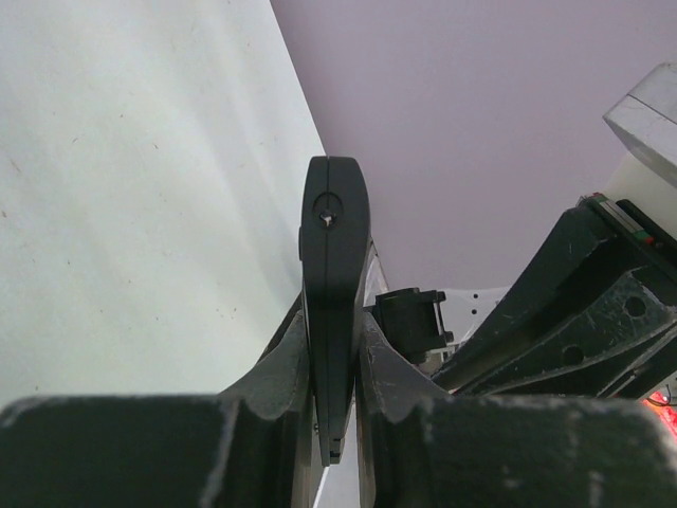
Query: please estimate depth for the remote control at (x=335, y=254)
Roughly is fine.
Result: 9 cm
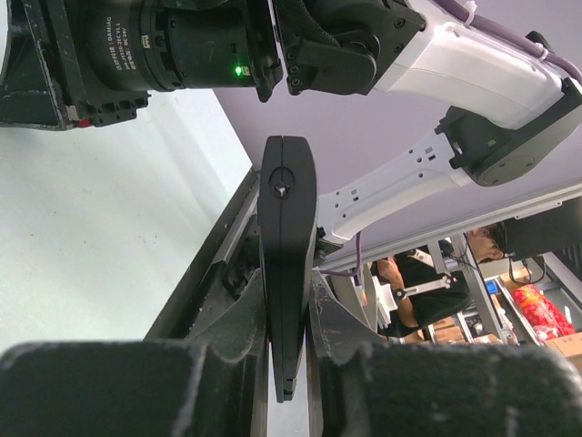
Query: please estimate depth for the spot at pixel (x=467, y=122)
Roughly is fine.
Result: 37 cm
